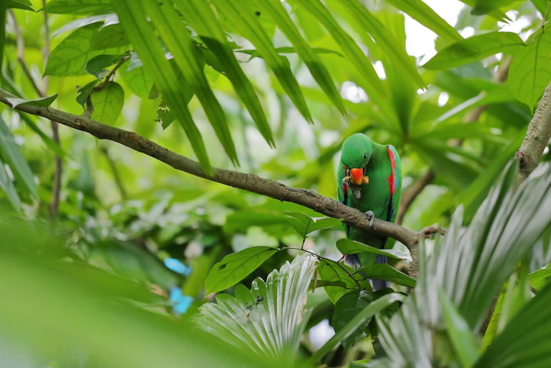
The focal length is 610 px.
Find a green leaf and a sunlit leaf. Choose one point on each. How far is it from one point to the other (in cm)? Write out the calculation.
Green leaf: pixel (264, 313), depth ≈ 119.0 cm
Sunlit leaf: pixel (474, 49), depth ≈ 131.7 cm
Offset across the image ≈ 70.1 cm
Depth offset = 131.7 - 119.0 = 12.7 cm
Straight-line distance = √(offset across the image² + depth offset²) = √(70.1² + 12.7²) = 71.2 cm
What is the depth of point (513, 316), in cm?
94.5
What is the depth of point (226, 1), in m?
1.136
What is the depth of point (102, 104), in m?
1.362
